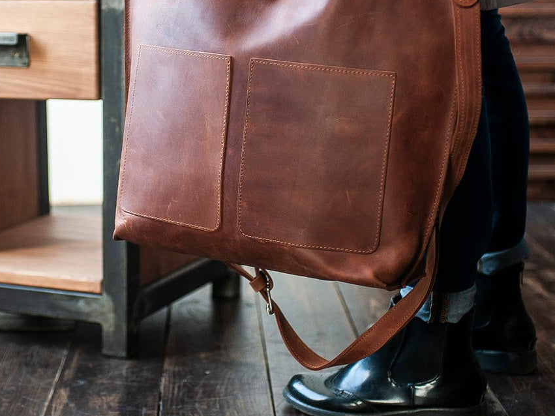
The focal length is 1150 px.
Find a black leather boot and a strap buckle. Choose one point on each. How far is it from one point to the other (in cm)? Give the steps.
Black leather boot: pixel (402, 381), depth ~ 146.8 cm
Strap buckle: pixel (267, 291), depth ~ 144.0 cm
Offset in the image plane ~ 21.1 cm
Depth offset = 146.8 - 144.0 = 2.8 cm
Straight-line distance = sqrt(offset in the image plane**2 + depth offset**2) = sqrt(21.1**2 + 2.8**2) = 21.3 cm
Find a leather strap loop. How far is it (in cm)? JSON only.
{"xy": [452, 178], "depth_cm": 128.1}
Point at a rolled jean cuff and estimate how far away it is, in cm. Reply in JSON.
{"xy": [445, 305], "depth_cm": 144.5}
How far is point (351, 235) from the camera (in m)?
1.280
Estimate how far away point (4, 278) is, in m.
1.761
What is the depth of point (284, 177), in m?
1.303
